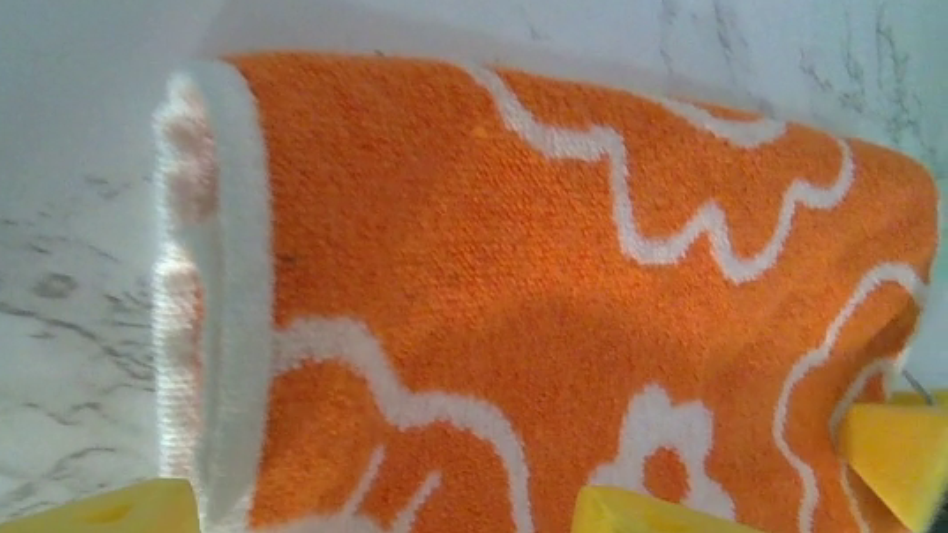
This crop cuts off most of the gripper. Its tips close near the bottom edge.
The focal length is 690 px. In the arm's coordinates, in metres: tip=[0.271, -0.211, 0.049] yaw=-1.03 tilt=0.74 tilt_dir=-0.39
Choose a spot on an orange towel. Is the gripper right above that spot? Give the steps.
Orange towel: at (459, 297)
Where the gripper would land: (316, 478)
Gap right in the image ≈ 0.028 m
Gap up in the image ≈ 0.029 m
Image right, in the arm's axes = (cos(yaw), sin(yaw)) = (cos(-1.03), sin(-1.03)) = (0.515, -0.857)
Image up, in the arm's axes = (-sin(yaw), cos(yaw)) = (0.857, 0.515)
Move = gap right × image right + gap up × image up = 0.028 × (0.515, -0.857) + 0.029 × (0.857, 0.515) = (0.039, -0.009) m
New position = tip + move = (0.271, -0.211) + (0.039, -0.009) = (0.310, -0.220) m
Distance to move = √(0.039² + (-0.009)²) = 0.040 m
Lined up (within 0.02 m)? 0.040 ≥ 0.02, so no
